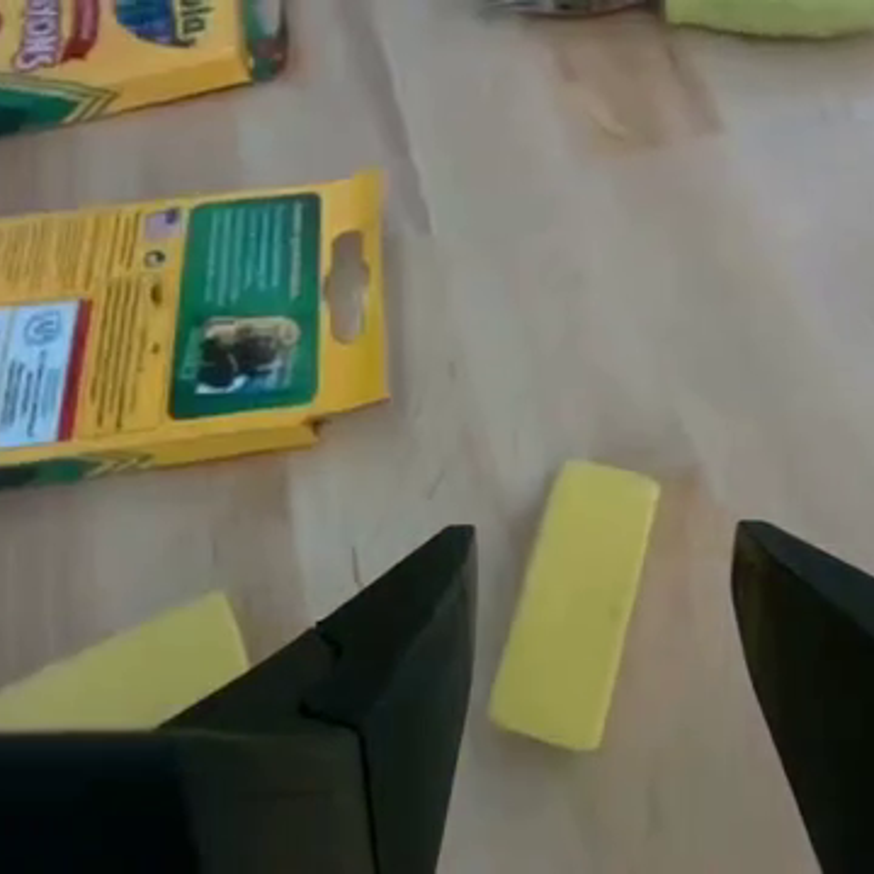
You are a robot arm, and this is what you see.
Next, the distance between the yellow eraser near (552, 700) and the yellow block near (120, 688). Answer in meters.
Answer: ~0.081 m
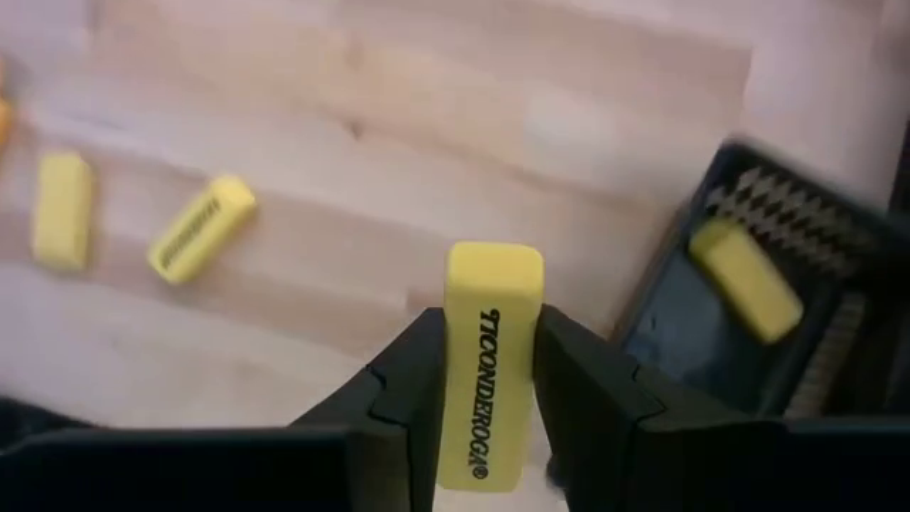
Next, the distance between the yellow eraser near (216, 212) and the black perforated plastic basket near (839, 249). Answer in meters.
Answer: ~0.293 m
